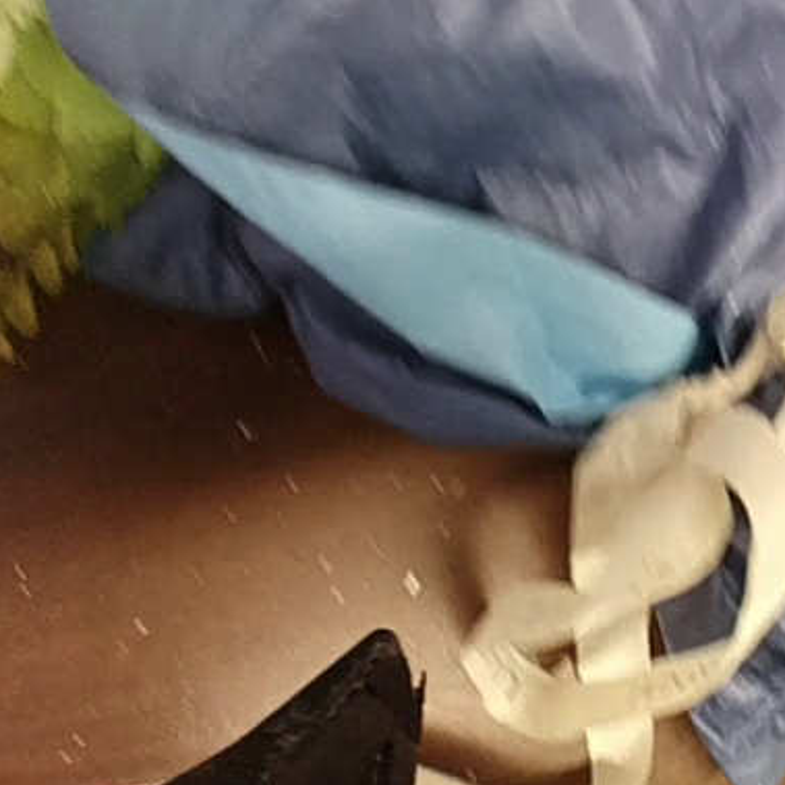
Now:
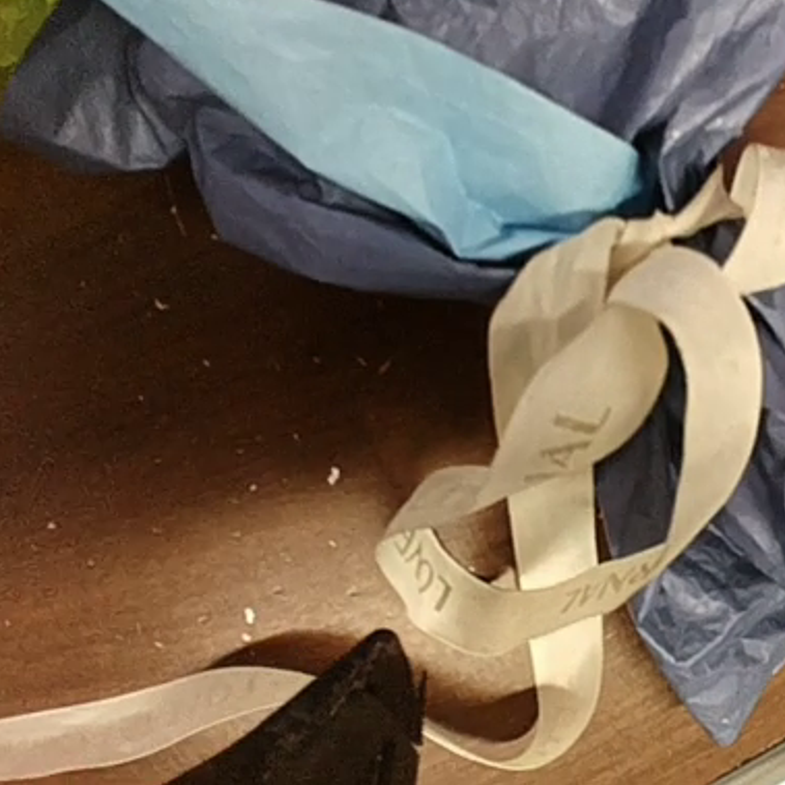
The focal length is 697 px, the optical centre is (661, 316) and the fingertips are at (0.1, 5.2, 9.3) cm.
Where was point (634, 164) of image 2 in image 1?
[696, 330]
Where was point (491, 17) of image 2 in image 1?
[569, 195]
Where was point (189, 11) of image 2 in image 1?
[305, 208]
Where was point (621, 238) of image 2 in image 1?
[693, 410]
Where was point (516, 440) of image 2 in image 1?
[606, 576]
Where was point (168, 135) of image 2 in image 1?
[261, 288]
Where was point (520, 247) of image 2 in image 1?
[600, 407]
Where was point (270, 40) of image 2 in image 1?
[381, 237]
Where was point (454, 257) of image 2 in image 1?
[544, 420]
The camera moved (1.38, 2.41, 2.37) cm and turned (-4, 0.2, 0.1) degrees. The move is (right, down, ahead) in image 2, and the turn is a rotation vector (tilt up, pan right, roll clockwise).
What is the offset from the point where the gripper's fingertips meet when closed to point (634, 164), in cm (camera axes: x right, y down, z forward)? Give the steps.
In image 1: (696, 330)
Lens distortion: small
Corrected for the turn = (696, 330) rotated by (4, -0.2, -0.1) degrees = (694, 281)
Parallax in y = 281 - 164 = 117 px
Pixels from centre = 281 - 316 = -35 px
Depth = (focal length · move down - pixels from centre · move ahead) / parallax = (697 · 2.41 - (-35) · 2.37) / 117 = (1679.77 - (-82.95)) / 117 = 1762.72 / 117 = 15.1 cm
Right of the camera = (x - centre x) · depth / focal length = (634 - 661) · 15.1 / 697 = -0.6 cm
Down from the camera = (y - centre y) · depth / focal length = (164 - 316) · 15.1 / 697 = -3.3 cm
Offset = (right, down, depth) - fingertips = (-0.6, -3.3, 15.1) - (0.1, 5.2, 9.3) = (-0.7, -8.5, 5.8) cm
Between the fingers? no
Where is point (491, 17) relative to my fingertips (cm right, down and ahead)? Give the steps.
In image 1: (569, 195)
Lens distortion: too large to triangulate
Estimated depth ≈ 13.7 cm
Right of the camera ≈ -3.6 cm
Down from the camera ≈ -6.4 cm
Offset = (right, down, depth) - fingertips = (-3.6, -6.4, 13.7) - (0.1, 5.2, 9.3) = (-3.7, -11.6, 4.4) cm
Between the fingers? no
